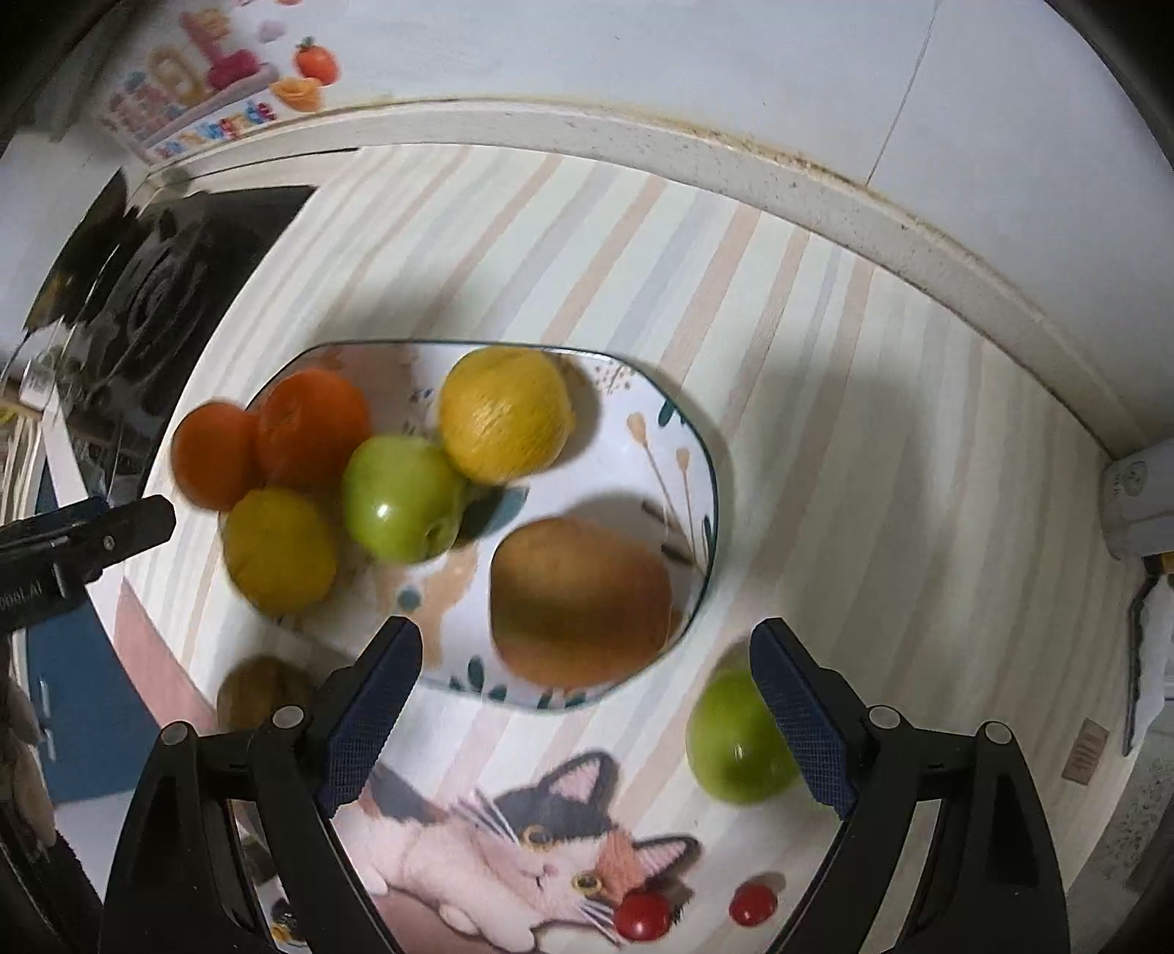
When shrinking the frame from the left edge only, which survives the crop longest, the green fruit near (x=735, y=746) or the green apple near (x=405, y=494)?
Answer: the green fruit
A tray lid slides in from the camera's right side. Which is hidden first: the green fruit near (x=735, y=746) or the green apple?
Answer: the green fruit
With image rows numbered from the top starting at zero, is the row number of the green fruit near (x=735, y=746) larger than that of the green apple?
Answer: yes
